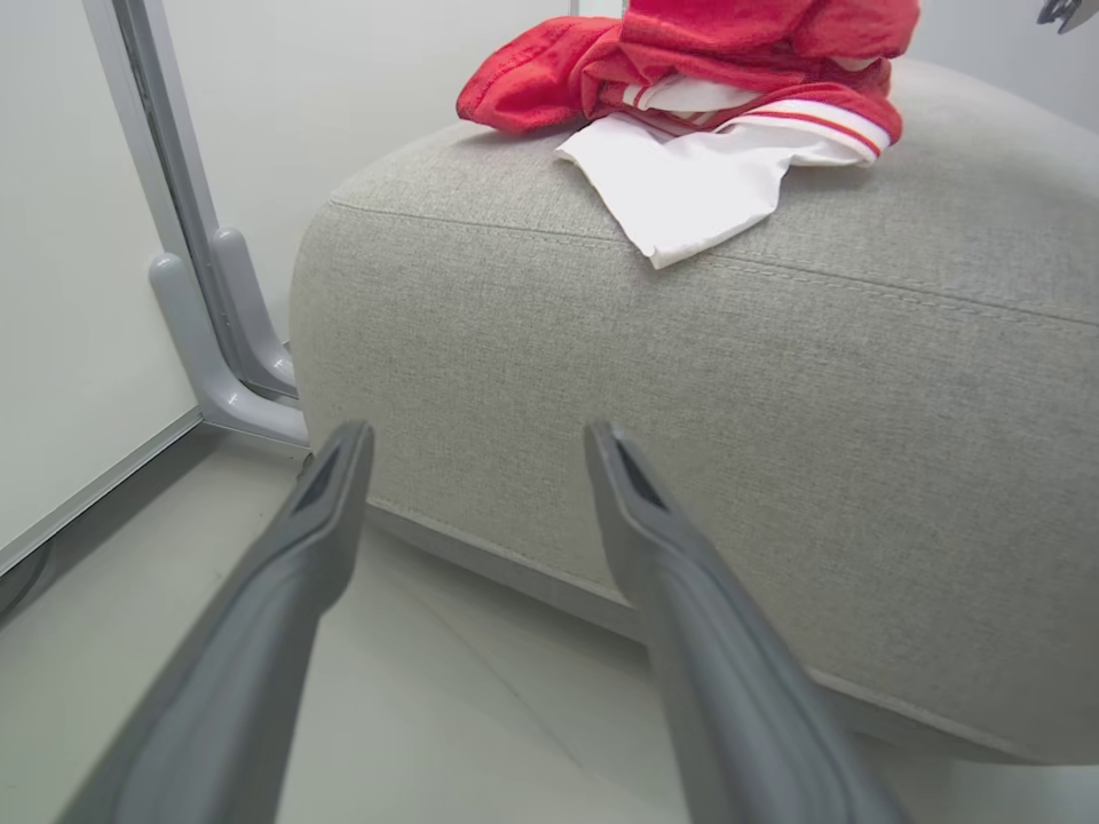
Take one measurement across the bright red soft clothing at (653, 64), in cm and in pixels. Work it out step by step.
True size ~ 21.8 cm
Opposite edges: (485, 60), (889, 70)
Size in the image = sqrt((889 - 485)**2 + (70 - 60)**2) = 404 px
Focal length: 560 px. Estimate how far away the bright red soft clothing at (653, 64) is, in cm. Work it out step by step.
Distance = focal length * true size / size in the image = 560 * 21.8 / 404 = 30.2 cm
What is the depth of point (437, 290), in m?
0.315
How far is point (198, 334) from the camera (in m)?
0.591
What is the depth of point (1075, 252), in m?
0.217
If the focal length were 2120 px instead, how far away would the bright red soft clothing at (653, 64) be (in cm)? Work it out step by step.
Distance = focal length * true size / size in the image = 2120 * 21.8 / 404 = 114.4 cm
